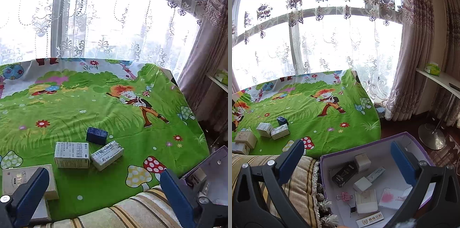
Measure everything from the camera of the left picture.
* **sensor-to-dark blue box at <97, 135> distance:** 0.34 metres.
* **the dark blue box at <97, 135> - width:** 0.05 metres.
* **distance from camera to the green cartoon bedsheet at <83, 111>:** 0.44 metres.
